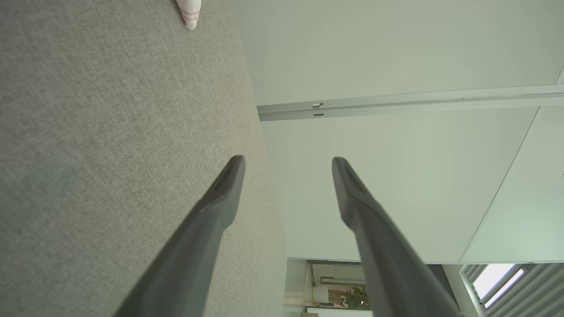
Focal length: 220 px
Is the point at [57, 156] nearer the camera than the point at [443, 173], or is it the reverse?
The point at [57, 156]
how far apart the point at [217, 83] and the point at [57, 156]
0.180m
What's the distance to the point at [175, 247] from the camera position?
0.060m
